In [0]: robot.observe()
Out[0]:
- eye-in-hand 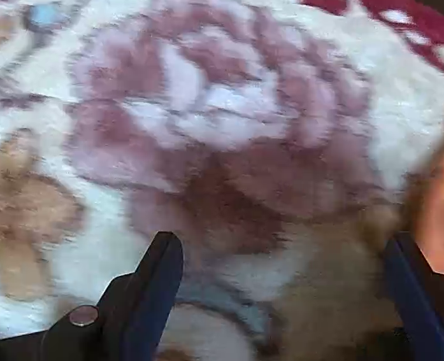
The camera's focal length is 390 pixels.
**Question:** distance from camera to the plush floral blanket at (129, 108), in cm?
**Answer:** It's roughly 15.4 cm from the lens.

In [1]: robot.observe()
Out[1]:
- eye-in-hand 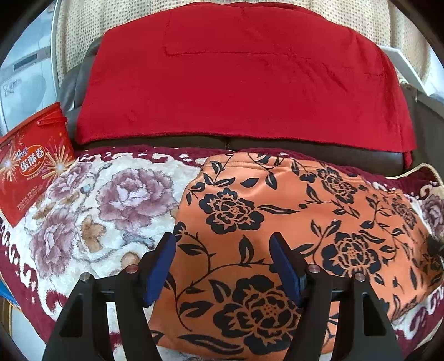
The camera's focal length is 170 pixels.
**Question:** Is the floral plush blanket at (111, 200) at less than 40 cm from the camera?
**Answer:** Yes.

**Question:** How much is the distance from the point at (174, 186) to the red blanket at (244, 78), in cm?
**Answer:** Estimated: 31.1 cm.

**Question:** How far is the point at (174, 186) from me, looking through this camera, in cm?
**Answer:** Looks like 26.8 cm.

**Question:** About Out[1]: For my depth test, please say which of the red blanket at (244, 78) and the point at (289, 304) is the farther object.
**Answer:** That's the red blanket at (244, 78).

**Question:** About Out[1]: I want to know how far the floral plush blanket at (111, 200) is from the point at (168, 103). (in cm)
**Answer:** Best guess: 28.1 cm.

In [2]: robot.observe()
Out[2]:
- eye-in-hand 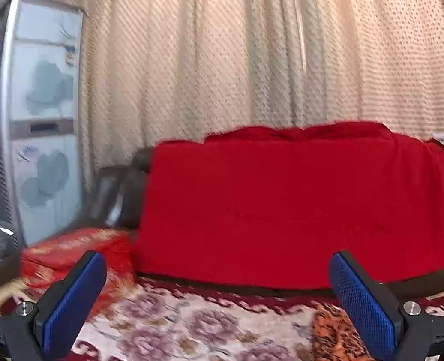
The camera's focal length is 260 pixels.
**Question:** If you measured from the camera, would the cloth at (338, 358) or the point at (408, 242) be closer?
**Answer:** The cloth at (338, 358), I think.

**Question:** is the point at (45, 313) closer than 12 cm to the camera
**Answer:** Yes.

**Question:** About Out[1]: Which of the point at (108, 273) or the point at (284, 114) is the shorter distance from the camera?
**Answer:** The point at (108, 273) is closer.

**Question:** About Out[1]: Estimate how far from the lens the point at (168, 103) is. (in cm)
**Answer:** I'd estimate 37.6 cm.

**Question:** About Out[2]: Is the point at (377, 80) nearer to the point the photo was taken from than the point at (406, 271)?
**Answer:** No.

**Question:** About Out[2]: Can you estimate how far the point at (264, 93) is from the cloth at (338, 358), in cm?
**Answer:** Around 96.2 cm, point to point.

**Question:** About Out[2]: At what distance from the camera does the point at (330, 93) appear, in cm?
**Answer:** Depth: 94.4 cm.

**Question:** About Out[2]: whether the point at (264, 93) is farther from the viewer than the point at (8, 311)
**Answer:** Yes.

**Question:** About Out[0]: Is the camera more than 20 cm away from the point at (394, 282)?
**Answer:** No.

